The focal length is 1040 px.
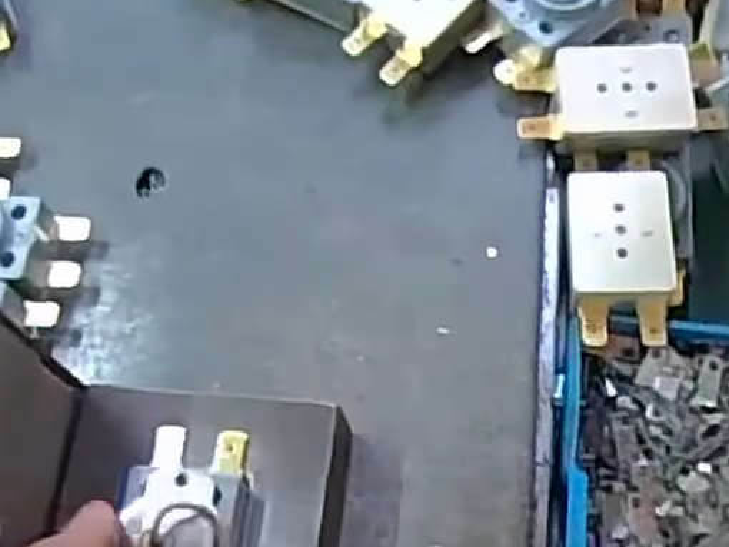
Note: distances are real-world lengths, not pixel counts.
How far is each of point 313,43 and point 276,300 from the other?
3.52 inches

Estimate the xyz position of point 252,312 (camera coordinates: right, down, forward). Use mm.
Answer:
(-32, 11, 297)

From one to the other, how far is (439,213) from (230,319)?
0.221ft

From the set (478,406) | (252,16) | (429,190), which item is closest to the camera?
(478,406)

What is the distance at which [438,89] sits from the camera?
31.7 cm

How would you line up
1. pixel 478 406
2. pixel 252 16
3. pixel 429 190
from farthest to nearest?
pixel 252 16 > pixel 429 190 > pixel 478 406

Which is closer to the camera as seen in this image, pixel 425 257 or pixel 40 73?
pixel 425 257

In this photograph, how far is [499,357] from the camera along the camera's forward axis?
0.281 meters

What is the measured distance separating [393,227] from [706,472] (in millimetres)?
109

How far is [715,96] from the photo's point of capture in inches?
11.99

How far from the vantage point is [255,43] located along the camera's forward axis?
0.337 m

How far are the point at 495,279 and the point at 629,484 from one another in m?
0.067

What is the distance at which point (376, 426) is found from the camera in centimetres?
27.8

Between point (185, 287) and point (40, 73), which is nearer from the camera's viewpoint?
point (185, 287)

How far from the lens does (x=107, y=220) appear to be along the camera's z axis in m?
0.316

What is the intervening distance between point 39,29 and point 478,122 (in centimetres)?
15.4

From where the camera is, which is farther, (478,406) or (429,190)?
(429,190)

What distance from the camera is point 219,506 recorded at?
23.9cm

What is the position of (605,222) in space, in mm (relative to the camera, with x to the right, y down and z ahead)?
(67, -14, 288)

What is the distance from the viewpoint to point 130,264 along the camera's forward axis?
12.17 inches

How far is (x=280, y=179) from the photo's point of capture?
1.028 feet

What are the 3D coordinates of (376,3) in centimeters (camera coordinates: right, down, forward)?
(0.4, -8.0, 30.9)
